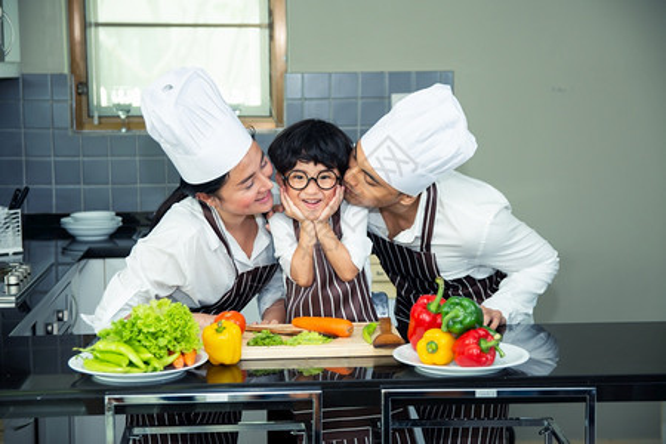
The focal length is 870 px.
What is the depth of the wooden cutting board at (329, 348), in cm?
200.2
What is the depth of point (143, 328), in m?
1.813
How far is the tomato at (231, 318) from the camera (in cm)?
205.5
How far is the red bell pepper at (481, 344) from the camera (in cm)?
182.7
